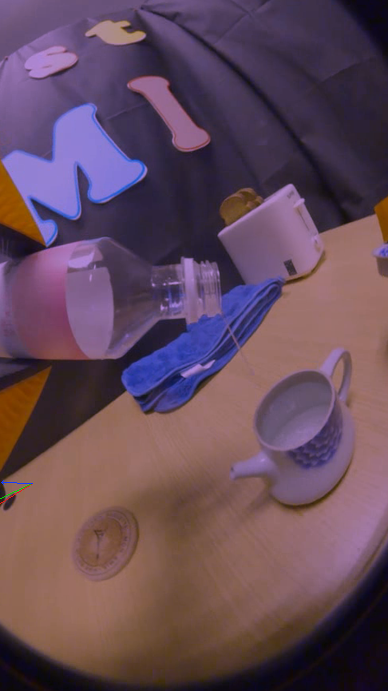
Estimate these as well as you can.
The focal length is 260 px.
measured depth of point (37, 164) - 14.0 inches
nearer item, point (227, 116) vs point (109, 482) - point (109, 482)
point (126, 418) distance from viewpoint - 17.7 inches
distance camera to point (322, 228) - 18.9 inches
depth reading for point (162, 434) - 14.0 inches
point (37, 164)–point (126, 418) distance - 23.4 inches
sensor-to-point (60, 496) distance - 12.8 inches
